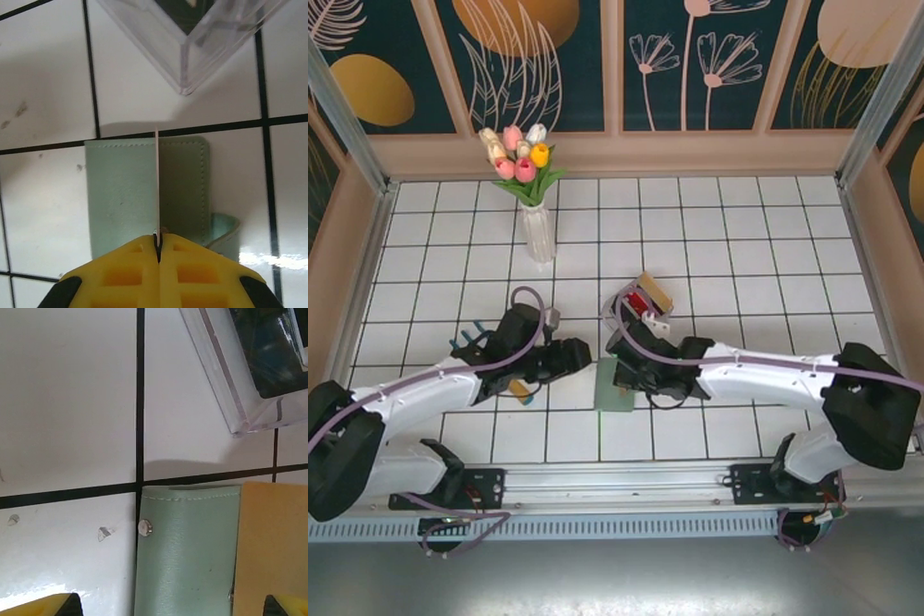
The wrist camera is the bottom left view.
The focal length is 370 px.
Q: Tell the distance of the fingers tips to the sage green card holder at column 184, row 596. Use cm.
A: 6.7
